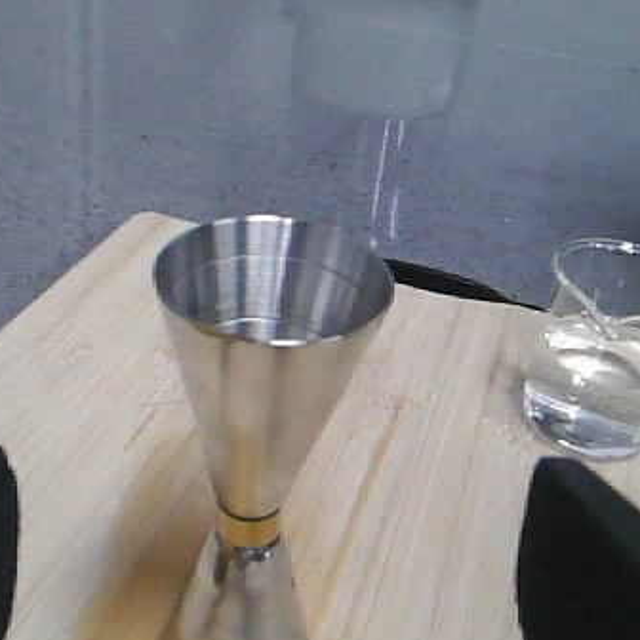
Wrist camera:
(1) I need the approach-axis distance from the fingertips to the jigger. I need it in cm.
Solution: 8.8 cm.
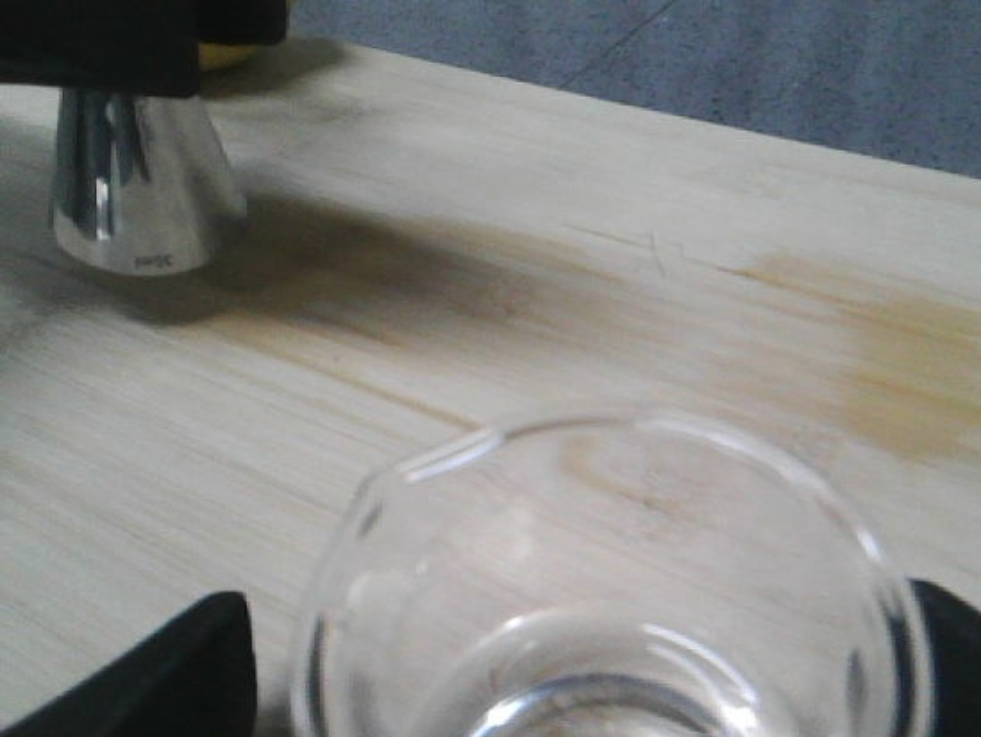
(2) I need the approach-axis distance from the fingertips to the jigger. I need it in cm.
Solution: 8.7 cm.
